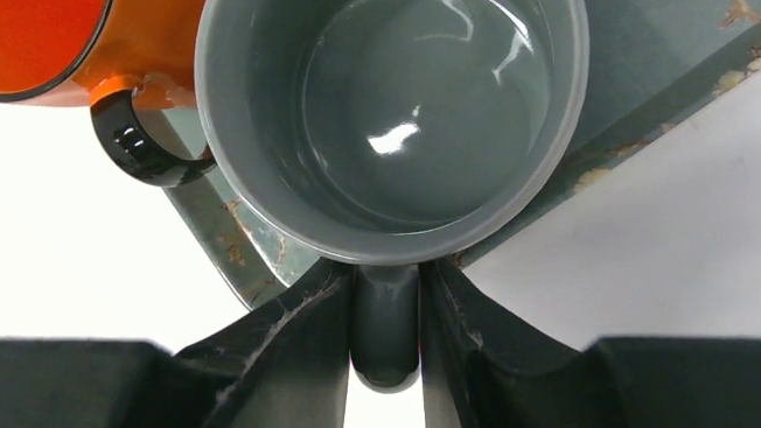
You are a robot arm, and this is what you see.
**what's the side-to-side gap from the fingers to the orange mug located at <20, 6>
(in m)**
Left 0.129 m

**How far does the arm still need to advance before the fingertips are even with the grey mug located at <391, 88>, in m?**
~0.032 m

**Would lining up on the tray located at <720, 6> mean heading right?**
Yes

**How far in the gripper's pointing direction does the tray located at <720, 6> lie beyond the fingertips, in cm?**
~7.9 cm

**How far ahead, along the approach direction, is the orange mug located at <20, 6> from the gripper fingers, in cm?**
~8.2 cm

